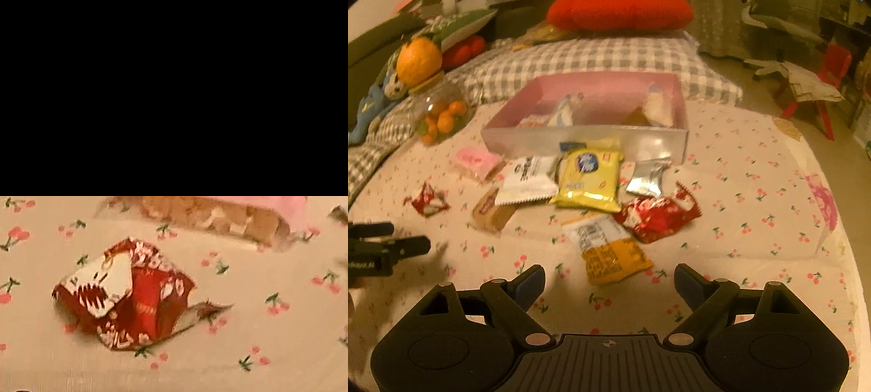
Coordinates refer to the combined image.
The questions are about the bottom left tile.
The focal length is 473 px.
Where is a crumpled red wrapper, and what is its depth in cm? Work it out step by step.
Pixel: (131, 293)
Edge pixels: (104, 253), (163, 341)
Apparent size = sqrt((163 - 104)^2 + (341 - 253)^2) = 106 px
True size ≈ 4.1 cm
Depth = focal length * true size / apparent size = 473 * 4.1 / 106 = 18.3 cm
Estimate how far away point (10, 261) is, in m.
0.216
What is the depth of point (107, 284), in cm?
17.1
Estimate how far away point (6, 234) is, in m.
0.229
